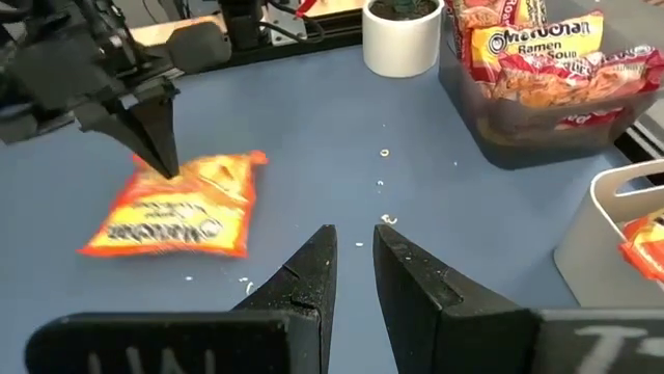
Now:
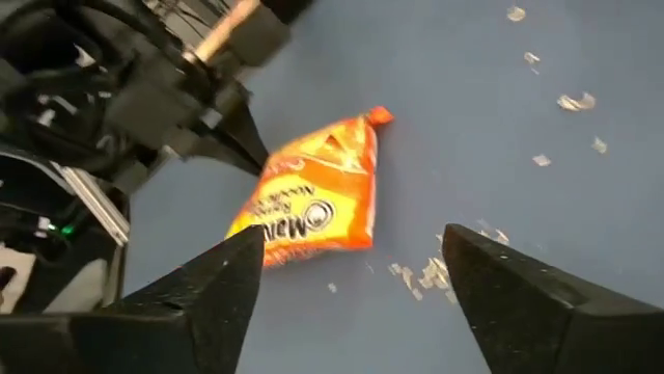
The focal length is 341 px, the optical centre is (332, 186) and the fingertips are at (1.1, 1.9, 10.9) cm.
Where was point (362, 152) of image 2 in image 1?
[245, 185]
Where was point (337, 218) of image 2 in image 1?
[224, 233]
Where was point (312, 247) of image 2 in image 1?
[200, 250]
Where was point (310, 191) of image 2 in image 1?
[204, 208]
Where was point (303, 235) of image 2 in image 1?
[197, 241]
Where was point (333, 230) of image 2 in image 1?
[221, 241]
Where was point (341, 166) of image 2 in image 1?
[229, 192]
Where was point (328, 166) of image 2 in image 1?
[219, 190]
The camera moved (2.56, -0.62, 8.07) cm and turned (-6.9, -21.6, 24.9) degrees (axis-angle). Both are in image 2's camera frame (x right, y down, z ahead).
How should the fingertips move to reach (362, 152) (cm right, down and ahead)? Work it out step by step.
Same point in image 1: (245, 185)
Lens distortion: small
Without the rotation = (245, 185) rotated by (6.9, 21.6, -24.9) degrees = (370, 154)
Shift in x = 370 - 362 = 8 px, too small to triangulate
Estimated depth ≈ 22.8 cm
Right of the camera = (x - centre x) · depth / focal length = (362 - 332) · 22.8 / 341 = 2.0 cm
Down from the camera = (y - centre y) · depth / focal length = (152 - 186) · 22.8 / 341 = -2.3 cm
From the fingertips = (right, down, depth) - fingertips = (2.0, -2.3, 22.8) - (1.1, 1.9, 10.9) = (0.9, -4.2, 11.9) cm
Between the fingers? no
